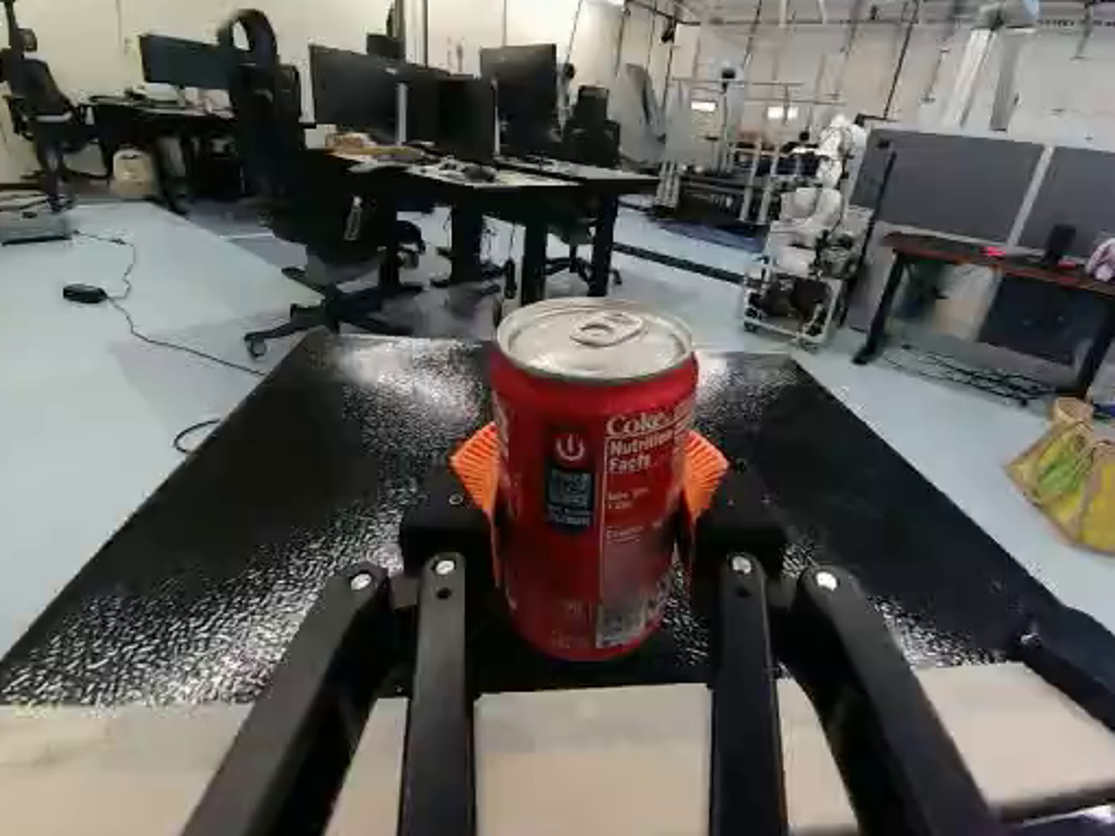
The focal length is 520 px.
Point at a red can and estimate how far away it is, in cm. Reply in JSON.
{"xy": [592, 372], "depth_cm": 13.3}
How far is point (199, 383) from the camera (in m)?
1.839
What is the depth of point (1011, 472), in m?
1.932
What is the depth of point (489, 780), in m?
0.172
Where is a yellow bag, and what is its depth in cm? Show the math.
Location: (1089, 481)
Opposite edges: (1061, 528), (1113, 438)
Span in pixels = √((1113 - 1061)² + (528 - 438)²) = 104 px
True span ≈ 32.1 cm
Distance from the camera = focal length × true span / span in pixels = 520 × 32.1 / 104 = 160.5 cm
